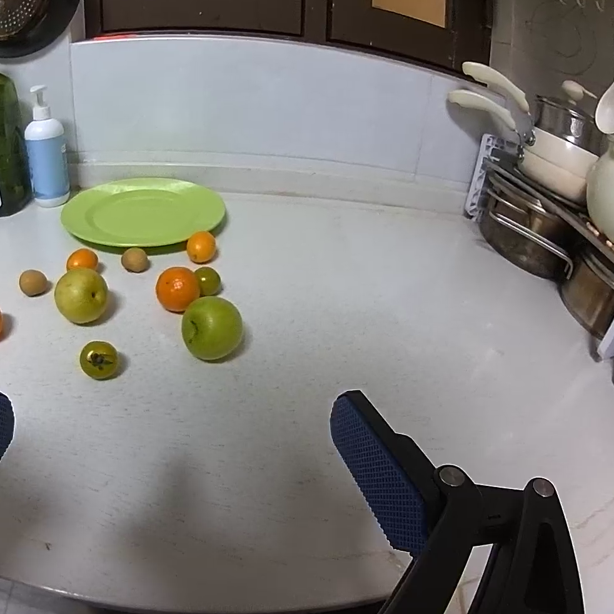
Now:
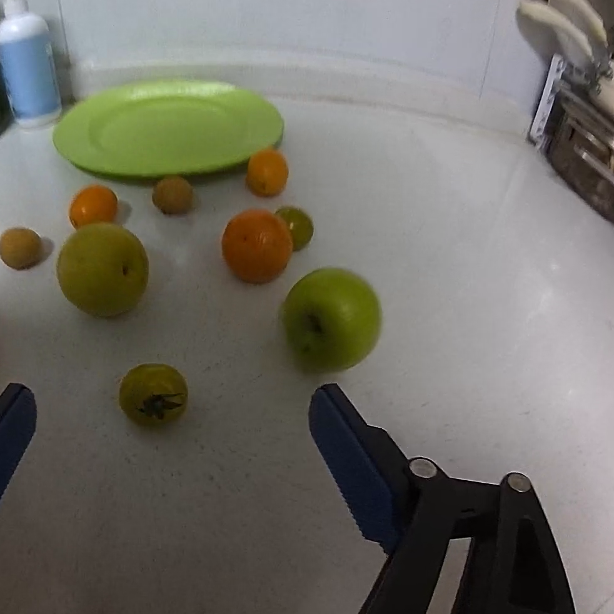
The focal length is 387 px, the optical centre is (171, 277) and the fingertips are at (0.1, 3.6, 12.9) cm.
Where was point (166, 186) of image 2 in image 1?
[129, 253]
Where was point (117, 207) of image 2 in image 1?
[97, 264]
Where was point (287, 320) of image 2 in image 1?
[182, 326]
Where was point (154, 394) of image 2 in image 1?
[97, 353]
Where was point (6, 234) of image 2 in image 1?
[24, 273]
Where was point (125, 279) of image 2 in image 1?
[93, 299]
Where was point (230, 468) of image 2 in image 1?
[138, 405]
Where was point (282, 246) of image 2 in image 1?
[190, 288]
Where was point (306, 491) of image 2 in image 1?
[182, 423]
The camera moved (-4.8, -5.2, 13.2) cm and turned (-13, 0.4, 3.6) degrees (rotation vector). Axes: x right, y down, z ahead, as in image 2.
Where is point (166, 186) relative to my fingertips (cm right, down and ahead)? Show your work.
Match in image 1: (129, 253)
Lens distortion: small
Corrected for the turn = (129, 253) rotated by (13, -0.4, -3.6) degrees = (120, 165)
Disparity in x = 120 − 166 = -46 px
Pixels from centre = 120 − 171 = -51 px
Depth = (focal length × move right − pixels from centre × move ahead) / disparity = (387 × (-4.8) − (-51) × 13.2) / (-46) = (-1857.6 − (-673.2)) / (-46) = -1184.4 / (-46) = 25.7 cm
Right of the camera = (x − centre x) × depth / focal length = (166 − 171) × 25.7 / 387 = -0.3 cm
Down from the camera = (y − centre y) × depth / focal length = (186 − 277) × 25.7 / 387 = -6.0 cm
Offset = (right, down, depth) − fingertips = (-0.3, -6.0, 25.7) − (0.1, 3.6, 12.9) = (-0.4, -9.6, 12.8) cm
Between the fingers? no
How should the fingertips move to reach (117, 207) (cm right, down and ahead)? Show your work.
Match in image 1: (97, 264)
Lens distortion: small
Corrected for the turn = (97, 264) rotated by (13, -0.4, -3.6) degrees = (88, 179)
Disparity in x = 88 − 117 = -29 px
Pixels from centre = 88 − 171 = -83 px
Depth = (focal length × move right − pixels from centre × move ahead) / disparity = (387 × (-4.8) − (-83) × 13.2) / (-29) = (-1857.6 − (-1095.6)) / (-29) = -762 / (-29) = 26.3 cm
Right of the camera = (x − centre x) × depth / focal length = (117 − 171) × 26.3 / 387 = -3.7 cm
Down from the camera = (y − centre y) × depth / focal length = (207 − 277) × 26.3 / 387 = -4.8 cm
Offset = (right, down, depth) − fingertips = (-3.7, -4.8, 26.3) − (0.1, 3.6, 12.9) = (-3.8, -8.4, 13.4) cm
Between the fingers? no
